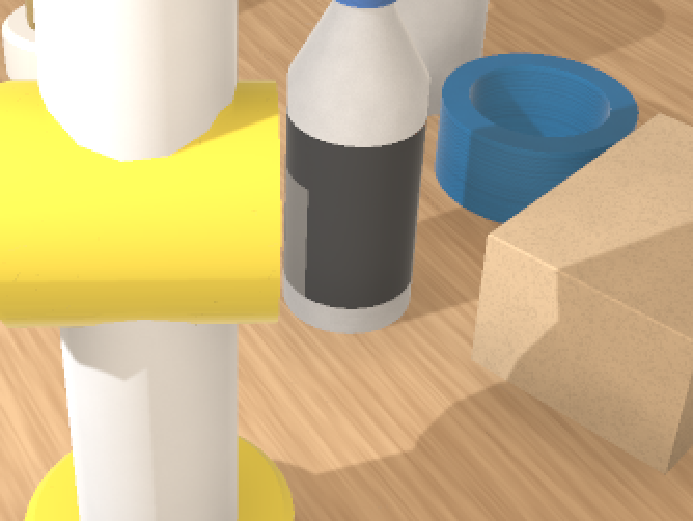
Input: is the bottle at (x=353, y=152) closer than 30 centimetres to the camera
Output: nope
Input: what depth is the box at (x=656, y=285) at
[cm] Reply in plain English.
Output: The picture puts the box at (x=656, y=285) at a depth of 51.0 centimetres.
Input: is pixel (x=318, y=266) closer than 40 centimetres to the camera
Output: nope
Input: Tell me how far into the scene pixel (x=316, y=459) sits, measured from the camera. [cm] Reply in plain English.
Output: Pixel (x=316, y=459) appears at a camera distance of 52.5 centimetres.
